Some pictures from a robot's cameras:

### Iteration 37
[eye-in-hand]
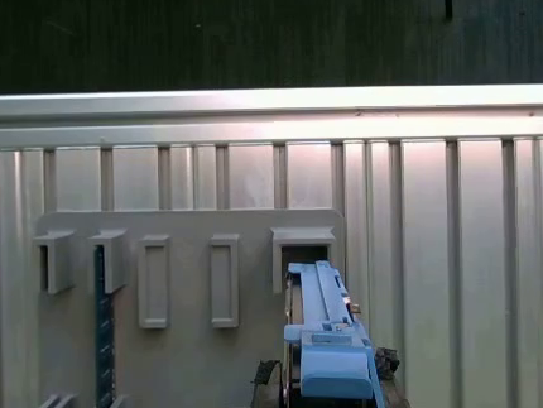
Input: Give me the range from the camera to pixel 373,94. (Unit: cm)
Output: 33.9
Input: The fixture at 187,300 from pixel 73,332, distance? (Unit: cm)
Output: 8.0
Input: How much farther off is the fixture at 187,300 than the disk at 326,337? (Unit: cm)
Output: 18.9

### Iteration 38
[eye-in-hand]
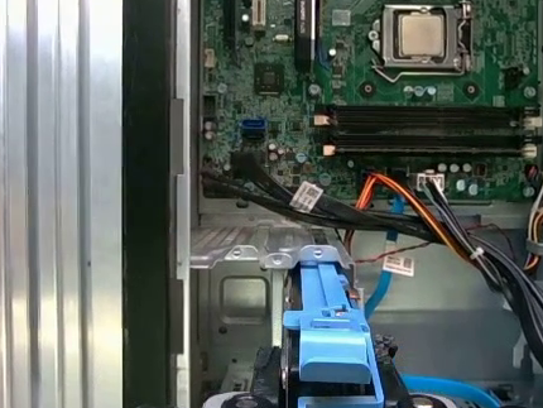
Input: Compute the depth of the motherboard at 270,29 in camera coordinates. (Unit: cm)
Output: 35.1
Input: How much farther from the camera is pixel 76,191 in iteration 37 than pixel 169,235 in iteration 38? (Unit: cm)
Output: 13.8
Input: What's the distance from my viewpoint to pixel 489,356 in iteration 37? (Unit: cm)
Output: 34.7

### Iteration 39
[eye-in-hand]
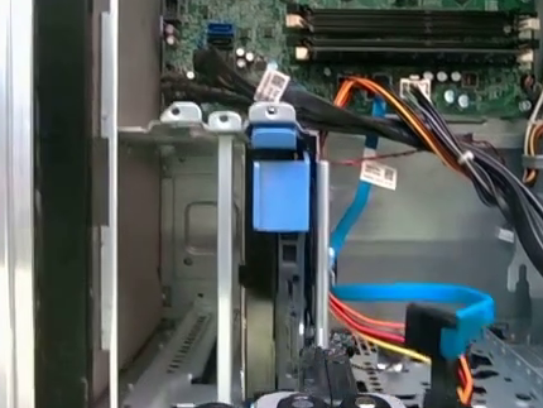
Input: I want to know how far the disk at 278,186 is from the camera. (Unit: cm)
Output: 18.8
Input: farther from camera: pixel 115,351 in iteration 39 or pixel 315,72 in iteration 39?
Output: pixel 315,72 in iteration 39
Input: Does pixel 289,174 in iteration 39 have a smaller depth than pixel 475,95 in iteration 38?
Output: yes
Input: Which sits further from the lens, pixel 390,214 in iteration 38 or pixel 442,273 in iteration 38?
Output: pixel 442,273 in iteration 38
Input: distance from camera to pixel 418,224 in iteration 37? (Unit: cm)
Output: 34.4
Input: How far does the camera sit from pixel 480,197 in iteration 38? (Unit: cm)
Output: 35.7
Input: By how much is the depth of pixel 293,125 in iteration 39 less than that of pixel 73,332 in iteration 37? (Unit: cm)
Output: 15.8
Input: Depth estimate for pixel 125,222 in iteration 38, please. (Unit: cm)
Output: 20.7
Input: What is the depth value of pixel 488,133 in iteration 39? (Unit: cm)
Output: 32.8
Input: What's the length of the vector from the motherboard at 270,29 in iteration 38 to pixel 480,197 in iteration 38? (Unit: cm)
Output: 19.4
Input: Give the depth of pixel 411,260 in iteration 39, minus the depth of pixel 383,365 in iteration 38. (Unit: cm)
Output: 20.6
